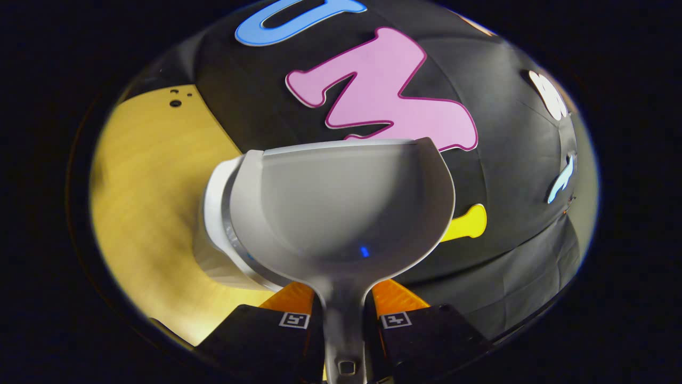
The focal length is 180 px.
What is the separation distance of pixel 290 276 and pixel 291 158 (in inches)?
5.06

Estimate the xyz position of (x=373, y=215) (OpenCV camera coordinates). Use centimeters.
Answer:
(2.9, 1.9, 15.2)

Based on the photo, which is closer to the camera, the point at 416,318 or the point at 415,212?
the point at 416,318

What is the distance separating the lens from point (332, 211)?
0.511 ft

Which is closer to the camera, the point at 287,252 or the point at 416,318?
the point at 416,318

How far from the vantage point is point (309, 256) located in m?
0.144

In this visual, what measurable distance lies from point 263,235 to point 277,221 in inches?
0.90

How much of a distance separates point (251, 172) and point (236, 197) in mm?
40

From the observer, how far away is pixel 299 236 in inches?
5.93

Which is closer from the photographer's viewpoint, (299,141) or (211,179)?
(211,179)

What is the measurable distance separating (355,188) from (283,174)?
3.00 inches

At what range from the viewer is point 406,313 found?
0.201ft

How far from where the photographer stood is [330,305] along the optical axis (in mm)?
85

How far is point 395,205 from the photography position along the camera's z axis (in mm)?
153

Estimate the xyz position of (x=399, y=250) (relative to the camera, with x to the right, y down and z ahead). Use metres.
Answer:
(0.049, 0.052, 0.132)

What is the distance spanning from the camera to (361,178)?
0.529 ft

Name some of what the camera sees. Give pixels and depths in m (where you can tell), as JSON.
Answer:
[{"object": "garbage bin", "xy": [218, 218], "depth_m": 0.133}, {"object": "desktop", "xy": [144, 192]}, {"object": "dustpan", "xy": [341, 208], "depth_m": 0.156}]

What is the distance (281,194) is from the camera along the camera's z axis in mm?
163
